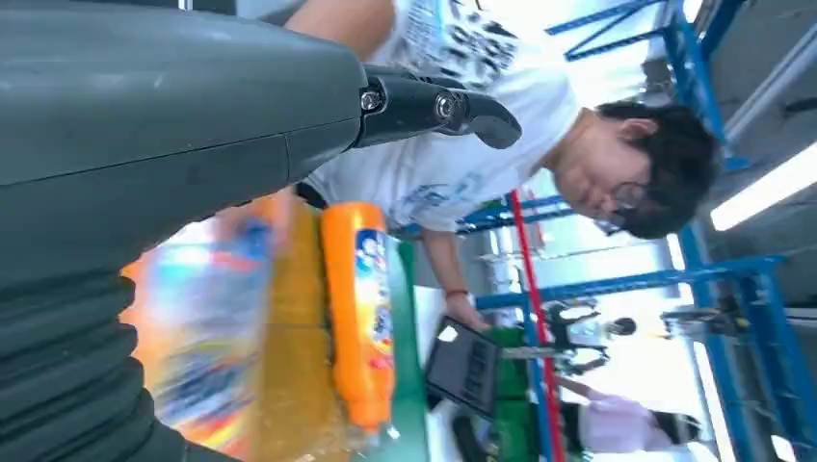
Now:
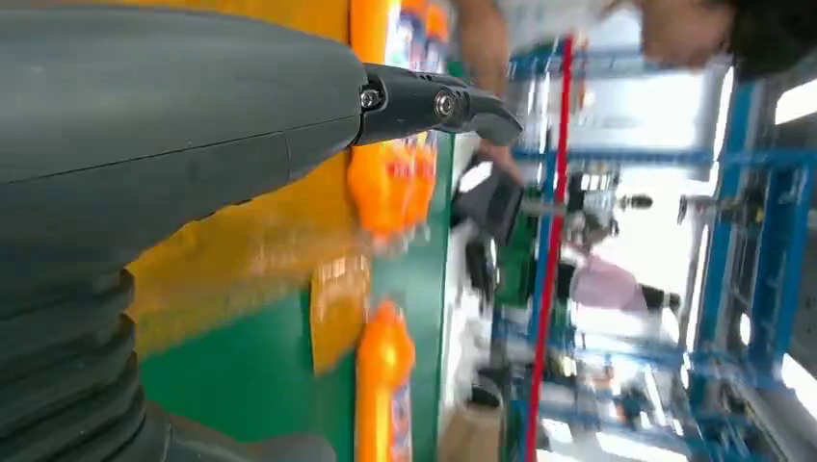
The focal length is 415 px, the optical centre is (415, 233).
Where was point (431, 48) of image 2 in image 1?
[368, 239]
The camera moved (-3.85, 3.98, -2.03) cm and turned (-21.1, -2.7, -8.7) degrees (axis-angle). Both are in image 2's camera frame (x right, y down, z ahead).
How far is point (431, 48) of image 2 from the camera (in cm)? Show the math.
Match in image 1: (368, 239)
Lens distortion: small
With the camera's turn undone = (368, 239) rotated by (21.1, 2.7, 8.7) degrees = (397, 74)
Disparity in x = 397 - 431 = -34 px
Pixels from centre = 397 - 415 = -18 px
Depth = (focal length · move right - pixels from centre · move ahead) / disparity = (415 · (-3.85) - (-18) · (-2.03)) / (-34) = (-1597.75 - 36.54) / (-34) = -1634.29 / (-34) = 48.1 cm
